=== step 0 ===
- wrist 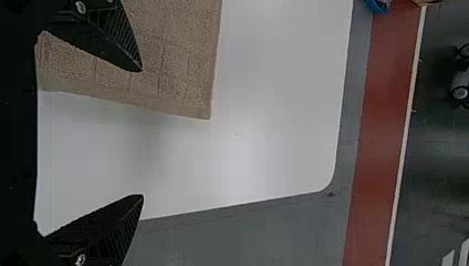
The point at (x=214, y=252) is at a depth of 1.29 m.
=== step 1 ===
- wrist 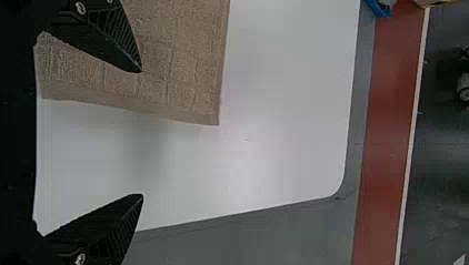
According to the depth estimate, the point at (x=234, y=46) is 0.30 m from the camera.
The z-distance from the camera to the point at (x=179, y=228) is 1.14 m.
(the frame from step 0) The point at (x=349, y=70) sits 1.80 m from the camera.
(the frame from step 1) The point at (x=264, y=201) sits 0.34 m from the camera.
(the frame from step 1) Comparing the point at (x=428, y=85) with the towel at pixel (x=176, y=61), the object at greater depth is the point at (x=428, y=85).
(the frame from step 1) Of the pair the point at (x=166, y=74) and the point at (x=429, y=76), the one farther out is the point at (x=429, y=76).
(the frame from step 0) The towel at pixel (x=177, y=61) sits 0.26 m from the camera.
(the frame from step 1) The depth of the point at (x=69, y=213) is 0.22 m.
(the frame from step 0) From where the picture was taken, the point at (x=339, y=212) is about 1.95 m away.
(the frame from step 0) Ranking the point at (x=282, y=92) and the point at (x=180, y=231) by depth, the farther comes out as the point at (x=180, y=231).
